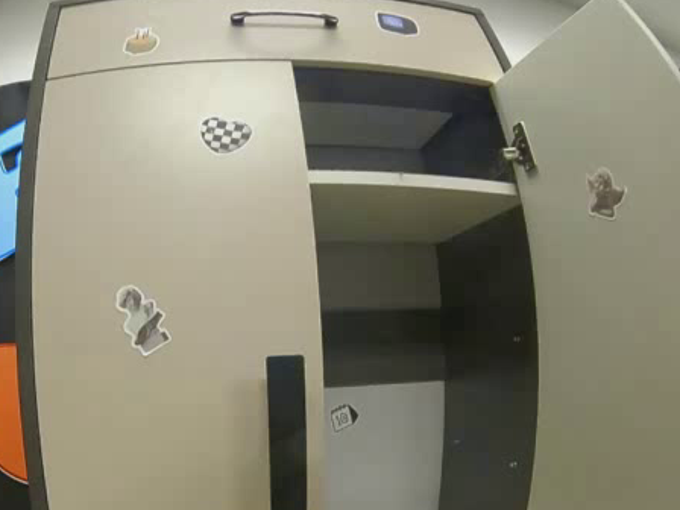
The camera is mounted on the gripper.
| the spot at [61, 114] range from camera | 0.40 m. |
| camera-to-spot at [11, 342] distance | 0.71 m. |
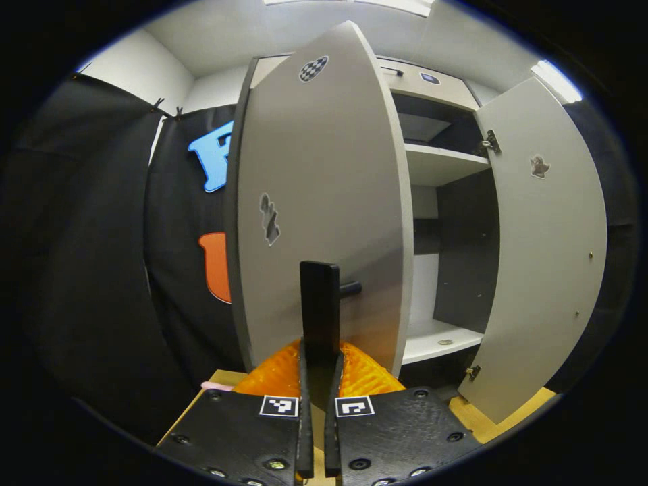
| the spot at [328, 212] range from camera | 0.16 m. |
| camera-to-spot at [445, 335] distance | 0.42 m. |
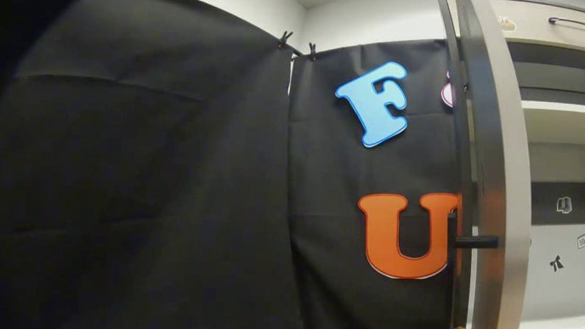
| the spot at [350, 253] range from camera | 0.78 m. |
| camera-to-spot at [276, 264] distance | 0.80 m. |
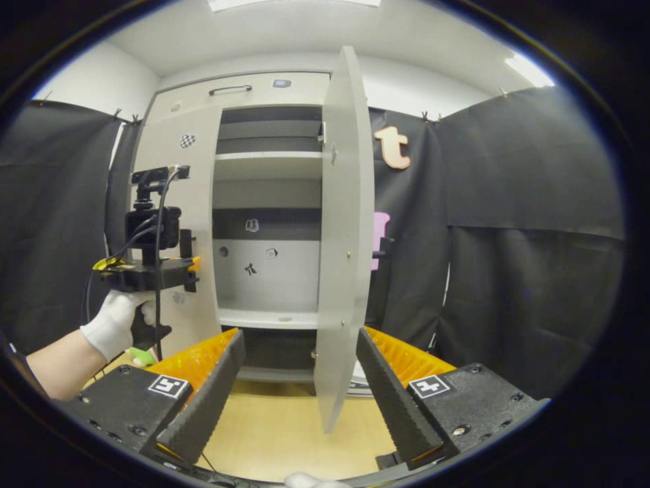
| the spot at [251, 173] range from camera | 0.55 m. |
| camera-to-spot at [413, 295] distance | 1.09 m. |
